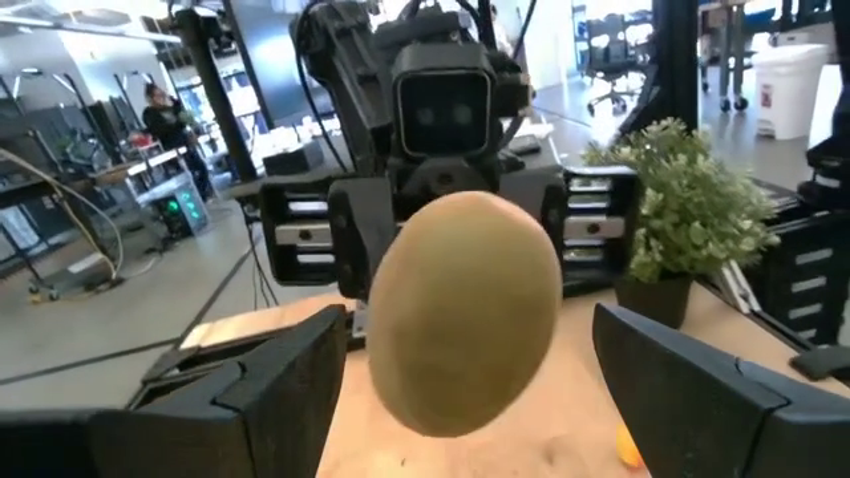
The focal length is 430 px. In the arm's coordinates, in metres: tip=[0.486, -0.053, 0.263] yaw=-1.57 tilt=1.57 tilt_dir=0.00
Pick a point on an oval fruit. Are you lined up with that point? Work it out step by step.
Oval fruit: pixel (465, 296)
Where the gripper would land if it went straight down: (468, 318)
Offset right in the picture ≈ 0.001 m
Offset up in the picture ≈ -0.004 m
Picture right, in the arm's axes = (cos(yaw), sin(yaw)) = (cos(-1.57), sin(-1.57)) = (0.001, -1.000)
Picture up, in the arm's axes = (-sin(yaw), cos(yaw)) = (1.000, 0.001)
Move = offset right * picture right + offset up * picture up = 0.001 * (0.001, -1.000) + (-0.004) * (1.000, 0.001) = (-0.004, -0.001) m
New position = tip + move = (0.486, -0.053) + (-0.004, -0.001) = (0.482, -0.054) m
Distance to move = sqrt((-0.004)^2 + (-0.001)^2) = 0.004 m
Lined up (within 0.02 m)? 0.004 < 0.02, so yes
